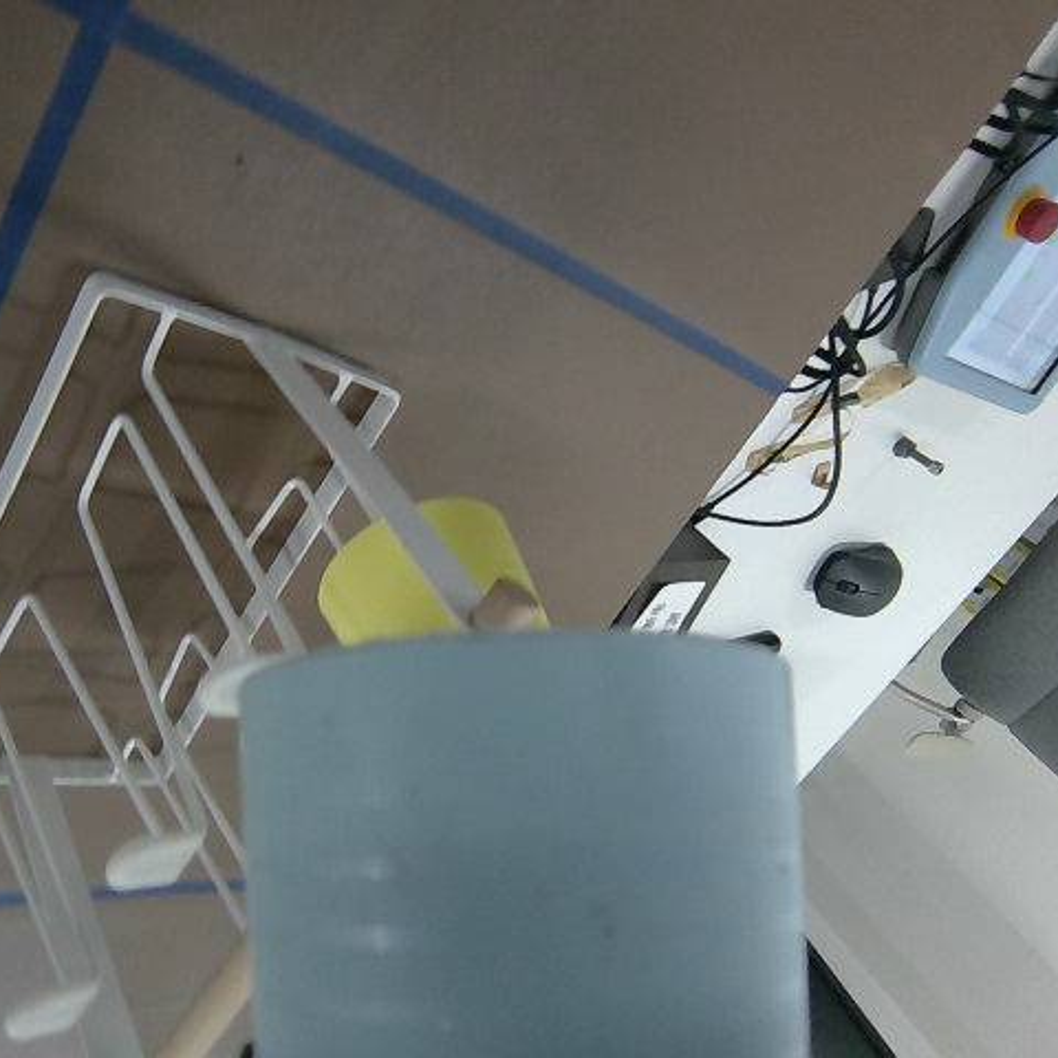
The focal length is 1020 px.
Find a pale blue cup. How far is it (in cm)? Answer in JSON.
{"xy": [523, 843], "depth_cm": 10.1}
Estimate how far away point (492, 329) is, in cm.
43.4
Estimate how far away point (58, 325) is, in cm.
34.2
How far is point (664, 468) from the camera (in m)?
0.550
